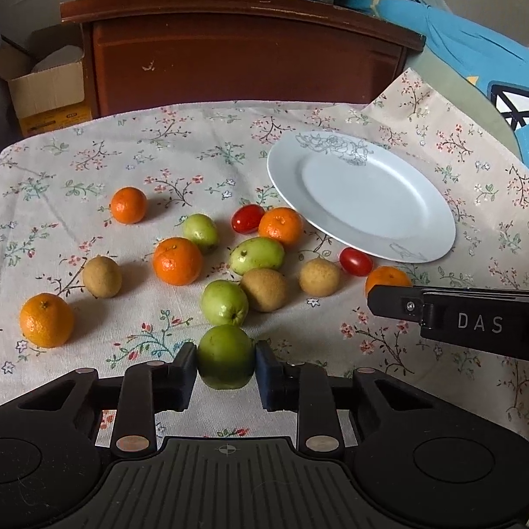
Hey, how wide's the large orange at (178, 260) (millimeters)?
My estimate is 33 millimeters.

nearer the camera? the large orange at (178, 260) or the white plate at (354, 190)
The nearer one is the large orange.

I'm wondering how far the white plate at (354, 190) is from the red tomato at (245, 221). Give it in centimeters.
Estimated: 13.5 centimeters.

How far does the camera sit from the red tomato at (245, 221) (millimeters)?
Roughly 244 millimeters.

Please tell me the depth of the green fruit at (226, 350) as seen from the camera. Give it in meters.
I'd say 0.138 meters.

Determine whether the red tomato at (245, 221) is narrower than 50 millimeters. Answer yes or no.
yes

